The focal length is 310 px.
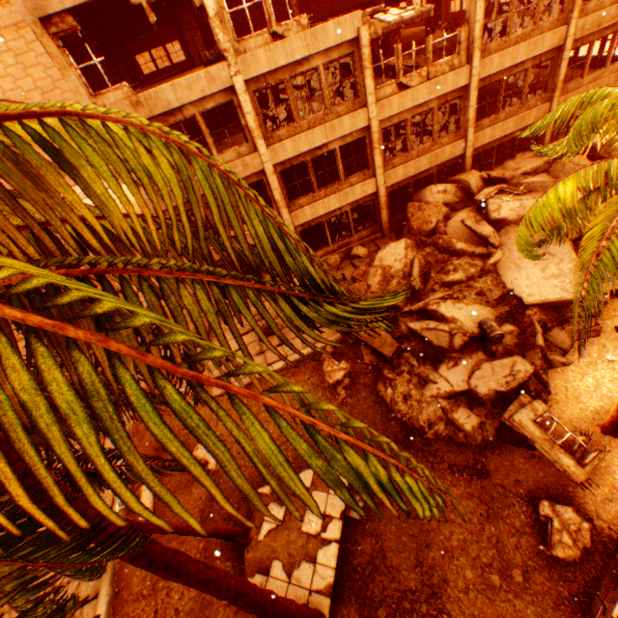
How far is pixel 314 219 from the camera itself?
1538cm

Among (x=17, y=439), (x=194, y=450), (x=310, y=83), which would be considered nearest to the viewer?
(x=17, y=439)

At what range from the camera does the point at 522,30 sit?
44.1 feet

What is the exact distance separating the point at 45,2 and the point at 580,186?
47.4 ft

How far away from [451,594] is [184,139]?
10364 mm

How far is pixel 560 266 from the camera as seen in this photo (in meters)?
12.0

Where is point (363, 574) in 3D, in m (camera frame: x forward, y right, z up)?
(8.09, 1.43, -6.94)

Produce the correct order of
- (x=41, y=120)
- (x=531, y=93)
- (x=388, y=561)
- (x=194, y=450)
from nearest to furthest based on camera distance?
(x=41, y=120) → (x=388, y=561) → (x=194, y=450) → (x=531, y=93)

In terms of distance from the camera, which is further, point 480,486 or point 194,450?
point 194,450

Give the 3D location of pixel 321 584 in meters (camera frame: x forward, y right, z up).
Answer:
(7.87, 0.31, -7.02)

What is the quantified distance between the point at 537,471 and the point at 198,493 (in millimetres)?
10617

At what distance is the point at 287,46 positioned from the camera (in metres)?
11.0

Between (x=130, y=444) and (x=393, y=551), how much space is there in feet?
31.8

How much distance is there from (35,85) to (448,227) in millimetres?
55761

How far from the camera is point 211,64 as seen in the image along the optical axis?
1356 cm

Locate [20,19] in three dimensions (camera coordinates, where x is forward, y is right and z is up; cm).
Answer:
(3675, -3428, 3440)

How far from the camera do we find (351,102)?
12.8m

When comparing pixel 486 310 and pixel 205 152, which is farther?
pixel 486 310

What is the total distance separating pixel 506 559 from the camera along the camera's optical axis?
7457 millimetres

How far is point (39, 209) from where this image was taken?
2.04 meters

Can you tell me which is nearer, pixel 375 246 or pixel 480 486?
pixel 480 486

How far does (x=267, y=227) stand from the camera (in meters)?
2.90

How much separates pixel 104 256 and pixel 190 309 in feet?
2.13
